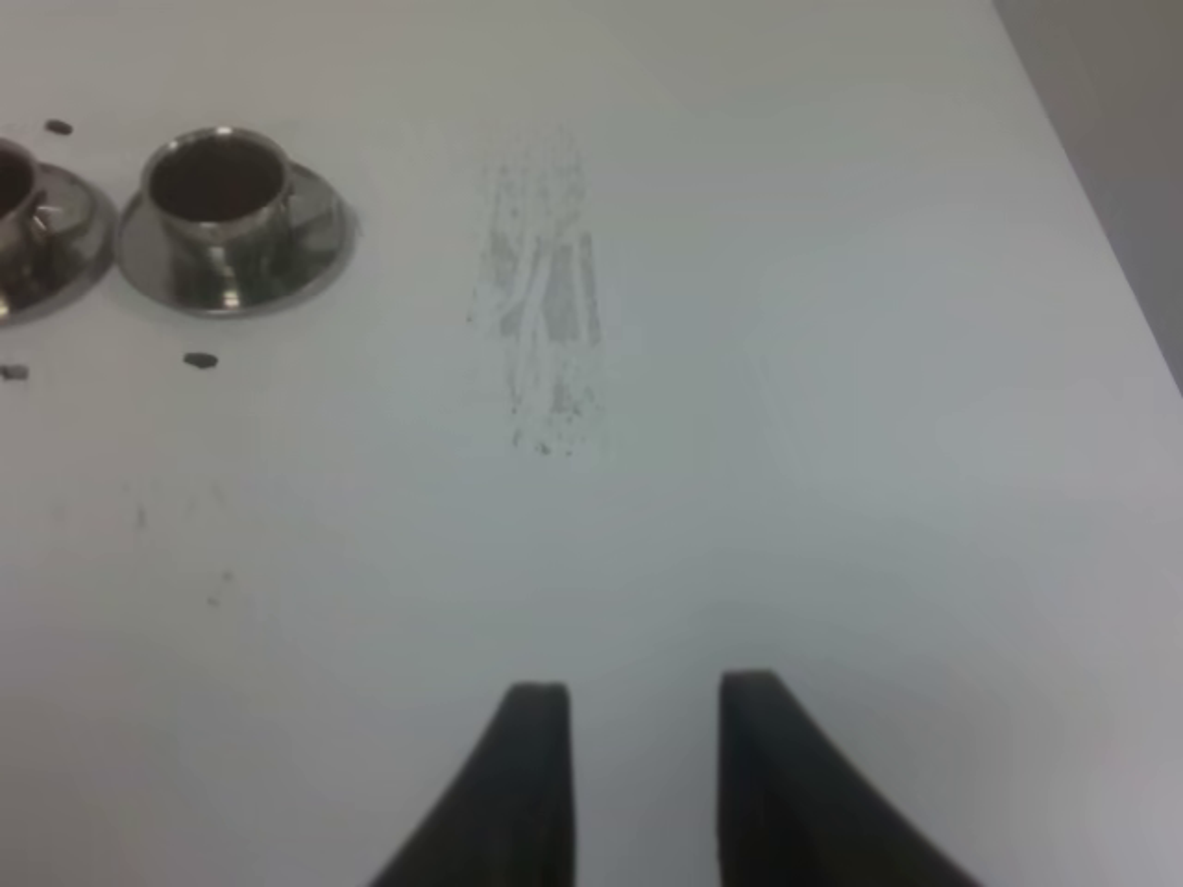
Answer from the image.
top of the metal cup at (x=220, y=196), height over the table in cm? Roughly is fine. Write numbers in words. four centimetres
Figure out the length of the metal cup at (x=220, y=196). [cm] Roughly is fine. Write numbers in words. seven centimetres
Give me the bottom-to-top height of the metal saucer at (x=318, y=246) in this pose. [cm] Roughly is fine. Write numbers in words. two centimetres
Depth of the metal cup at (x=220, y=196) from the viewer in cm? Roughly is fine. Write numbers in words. forty-six centimetres
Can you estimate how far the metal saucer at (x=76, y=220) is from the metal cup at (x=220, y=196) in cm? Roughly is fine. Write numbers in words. six centimetres
